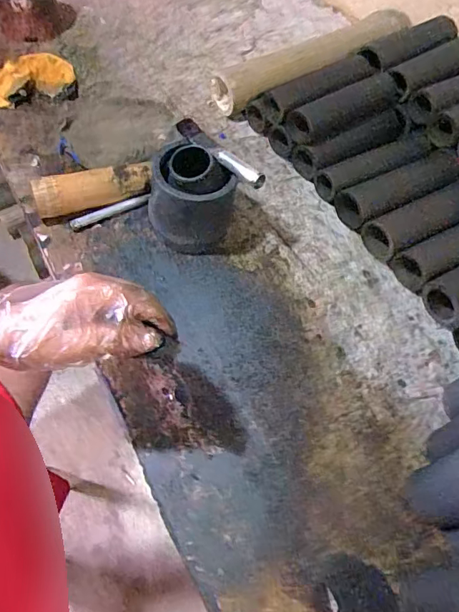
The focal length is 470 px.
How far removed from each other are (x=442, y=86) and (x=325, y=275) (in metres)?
0.344

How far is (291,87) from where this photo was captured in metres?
0.733

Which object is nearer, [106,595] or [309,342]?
[309,342]

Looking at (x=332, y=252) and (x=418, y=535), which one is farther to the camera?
(x=332, y=252)

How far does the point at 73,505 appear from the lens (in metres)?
0.932

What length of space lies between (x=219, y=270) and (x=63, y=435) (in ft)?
2.033

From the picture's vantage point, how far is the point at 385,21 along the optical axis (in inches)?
30.30

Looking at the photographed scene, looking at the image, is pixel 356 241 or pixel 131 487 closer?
pixel 356 241

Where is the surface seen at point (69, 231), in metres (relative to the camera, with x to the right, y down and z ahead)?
(-0.203, -0.095, 0.579)

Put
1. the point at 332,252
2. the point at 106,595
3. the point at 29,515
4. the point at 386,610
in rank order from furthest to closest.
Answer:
the point at 106,595 > the point at 332,252 > the point at 29,515 > the point at 386,610

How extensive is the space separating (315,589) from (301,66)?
0.683 metres

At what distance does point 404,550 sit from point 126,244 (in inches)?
17.32

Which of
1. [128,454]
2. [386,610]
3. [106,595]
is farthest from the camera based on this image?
[128,454]

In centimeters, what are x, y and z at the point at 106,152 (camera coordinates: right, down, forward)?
(-17.9, -22.2, 65.4)

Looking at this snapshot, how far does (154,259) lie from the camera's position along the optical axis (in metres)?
0.590

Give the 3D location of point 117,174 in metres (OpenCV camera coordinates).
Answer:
(-0.145, -0.171, 0.587)

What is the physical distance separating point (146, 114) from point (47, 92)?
15.6 centimetres

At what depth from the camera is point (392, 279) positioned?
2.025 ft

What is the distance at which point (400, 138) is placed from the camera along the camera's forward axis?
2.168 feet

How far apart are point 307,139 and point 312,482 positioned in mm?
452

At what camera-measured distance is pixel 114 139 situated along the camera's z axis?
2.169ft

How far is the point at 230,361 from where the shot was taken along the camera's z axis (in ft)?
1.763

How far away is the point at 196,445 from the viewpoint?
0.489m
